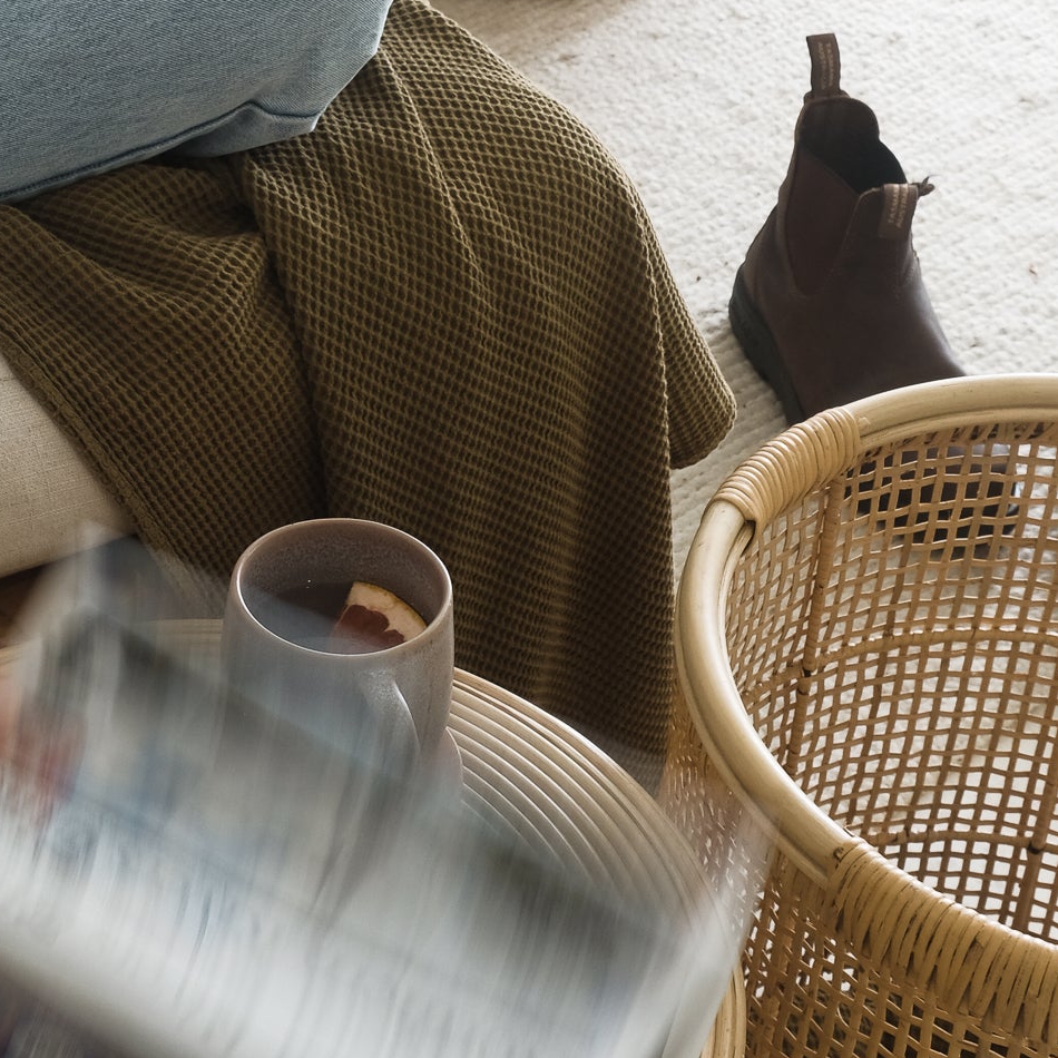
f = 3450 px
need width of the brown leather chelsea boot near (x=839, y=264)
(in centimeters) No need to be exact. 11 cm.
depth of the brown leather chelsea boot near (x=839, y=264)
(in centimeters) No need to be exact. 204 cm.
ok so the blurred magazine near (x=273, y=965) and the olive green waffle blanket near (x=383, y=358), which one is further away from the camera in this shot The olive green waffle blanket.
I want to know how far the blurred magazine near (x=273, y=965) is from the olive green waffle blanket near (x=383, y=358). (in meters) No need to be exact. 0.50 m.
